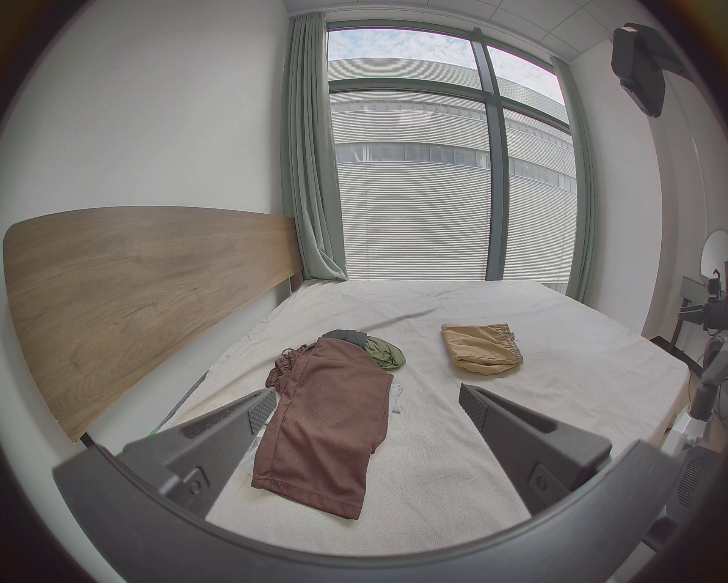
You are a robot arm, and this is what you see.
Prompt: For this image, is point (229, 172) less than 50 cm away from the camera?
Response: No

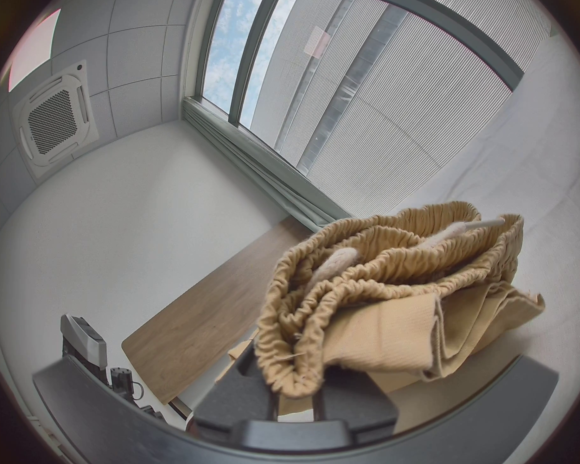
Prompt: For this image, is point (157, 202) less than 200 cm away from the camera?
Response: Yes

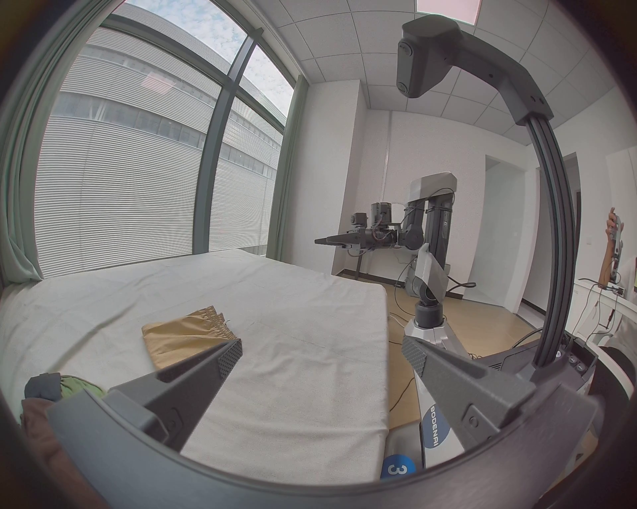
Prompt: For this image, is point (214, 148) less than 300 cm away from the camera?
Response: Yes

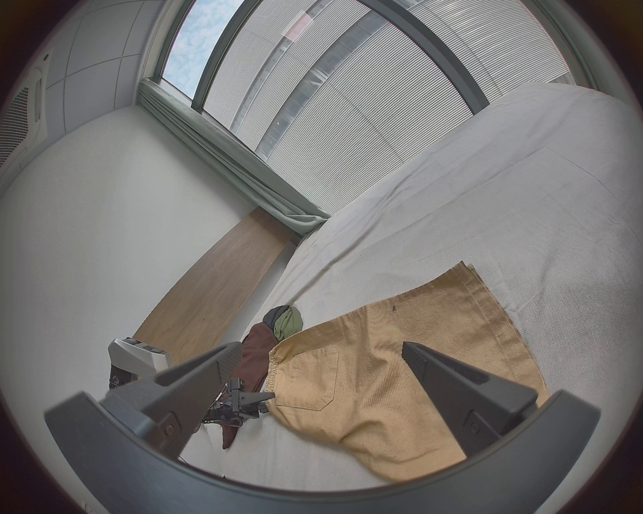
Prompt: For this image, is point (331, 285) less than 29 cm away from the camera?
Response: No

